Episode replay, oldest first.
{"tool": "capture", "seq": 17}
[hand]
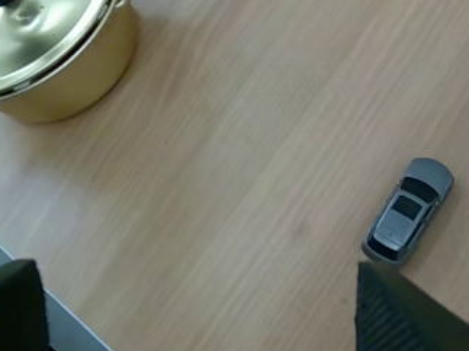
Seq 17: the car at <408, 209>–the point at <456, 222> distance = 3.5cm.
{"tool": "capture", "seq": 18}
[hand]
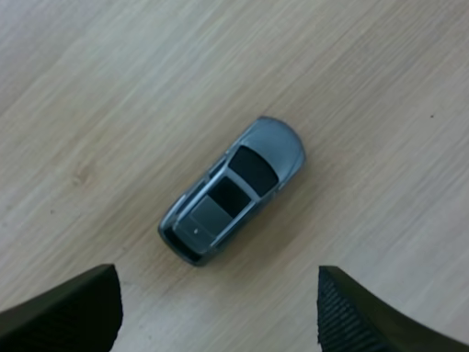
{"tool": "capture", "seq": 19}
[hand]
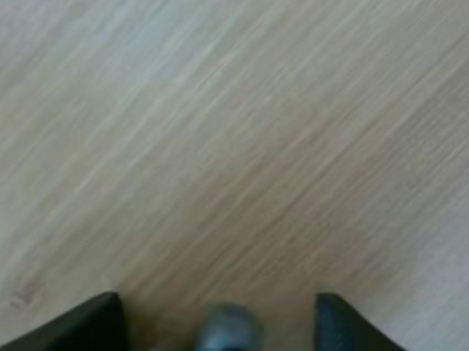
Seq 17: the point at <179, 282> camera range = 35.0cm.
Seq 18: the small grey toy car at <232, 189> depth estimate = 13.1cm.
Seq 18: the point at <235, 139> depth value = 15.3cm.
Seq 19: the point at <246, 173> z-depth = 11.9cm.
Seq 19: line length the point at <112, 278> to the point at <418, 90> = 10.1cm.
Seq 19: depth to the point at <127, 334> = 12.3cm.
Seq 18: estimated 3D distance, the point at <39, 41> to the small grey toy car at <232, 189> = 10.5cm.
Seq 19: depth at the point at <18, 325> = 12.5cm.
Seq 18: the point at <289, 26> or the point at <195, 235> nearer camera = The point at <195, 235>.
